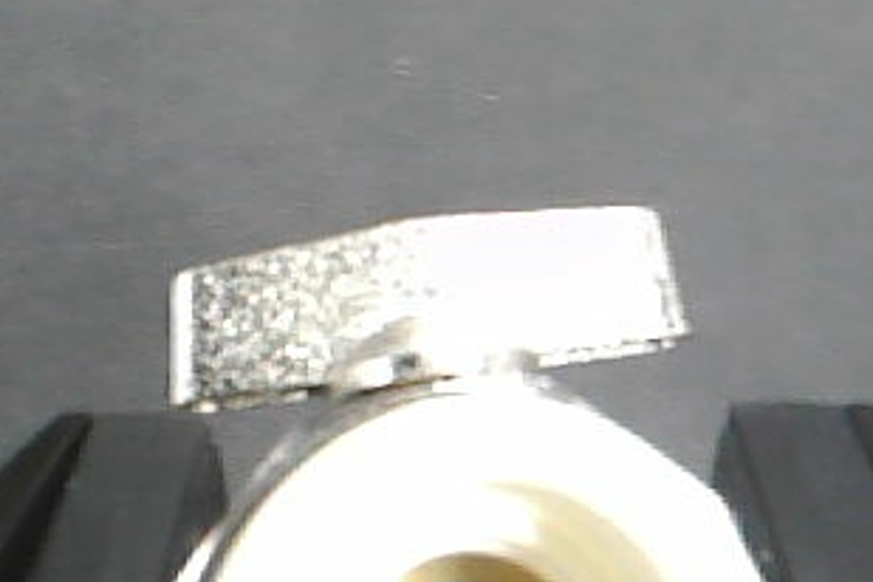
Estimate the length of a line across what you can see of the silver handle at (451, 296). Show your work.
Real size ≈ 5.2 cm
Edge pixels: (171, 335), (672, 267)
Size in the image = √((672 − 171)² + (335 − 267)²) = 506 px
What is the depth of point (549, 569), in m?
0.106
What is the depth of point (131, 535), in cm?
10.3
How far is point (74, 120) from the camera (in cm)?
54.6
